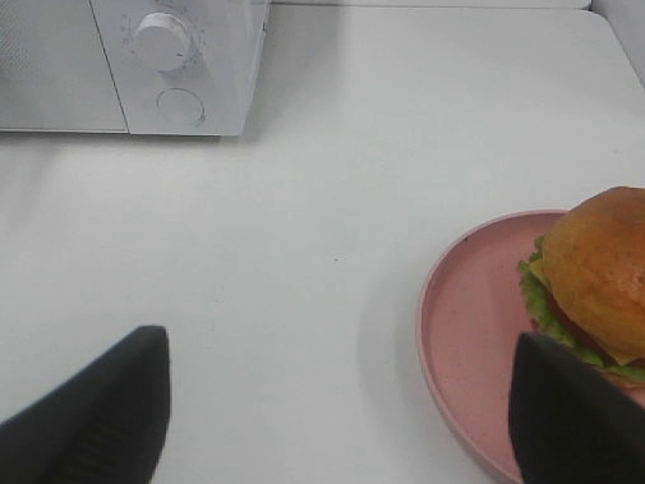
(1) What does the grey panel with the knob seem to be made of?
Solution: It seems to be made of metal or hard plastic.
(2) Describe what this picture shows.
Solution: A burger sits on a pink plate on a white surface, with a grey panel with a knob at the back and two dark gripper fingers at the bottom.
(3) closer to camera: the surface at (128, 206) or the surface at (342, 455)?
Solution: the surface at (342, 455)
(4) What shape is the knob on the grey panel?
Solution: The knob is round.
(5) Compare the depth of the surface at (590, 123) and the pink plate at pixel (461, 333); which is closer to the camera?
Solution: the pink plate at pixel (461, 333)
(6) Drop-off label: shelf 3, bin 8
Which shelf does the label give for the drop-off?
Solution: The label gives shelf 3.
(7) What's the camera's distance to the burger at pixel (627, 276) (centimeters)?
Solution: 31.7 centimeters
